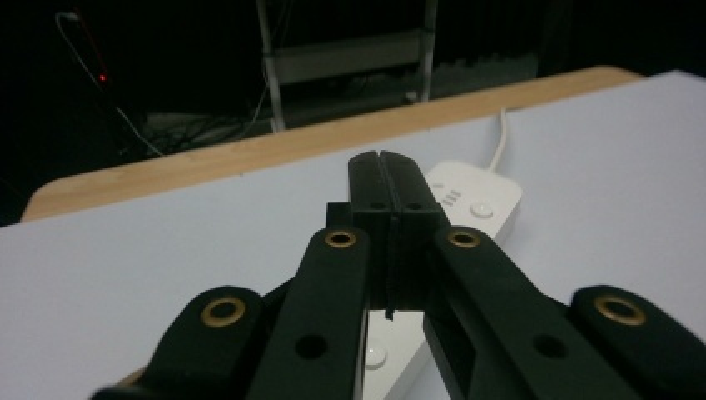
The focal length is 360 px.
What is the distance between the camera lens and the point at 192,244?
0.901 ft

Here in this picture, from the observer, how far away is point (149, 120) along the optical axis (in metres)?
1.94

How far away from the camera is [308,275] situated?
66 mm

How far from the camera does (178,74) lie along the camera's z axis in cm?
175.9

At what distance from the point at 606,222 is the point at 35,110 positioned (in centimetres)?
143.6

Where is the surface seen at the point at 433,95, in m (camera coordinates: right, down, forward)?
(0.490, -0.637, 2.200)

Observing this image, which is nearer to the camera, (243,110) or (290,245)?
(290,245)

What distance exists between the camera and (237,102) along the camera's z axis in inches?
72.39

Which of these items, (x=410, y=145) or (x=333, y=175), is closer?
(x=333, y=175)

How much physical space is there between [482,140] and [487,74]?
237.5cm

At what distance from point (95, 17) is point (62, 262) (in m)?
1.82

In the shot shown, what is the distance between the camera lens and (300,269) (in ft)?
0.22

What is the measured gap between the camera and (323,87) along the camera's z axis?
2.21 m

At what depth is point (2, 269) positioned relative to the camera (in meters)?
0.26

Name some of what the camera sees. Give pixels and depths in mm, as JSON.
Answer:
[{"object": "power strip", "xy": [477, 199], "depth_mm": 257}]

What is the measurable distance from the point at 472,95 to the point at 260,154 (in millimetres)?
298

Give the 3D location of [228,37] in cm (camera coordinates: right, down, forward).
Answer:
(-56.7, -74.3, 164.2)

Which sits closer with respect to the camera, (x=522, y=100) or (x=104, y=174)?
(x=104, y=174)
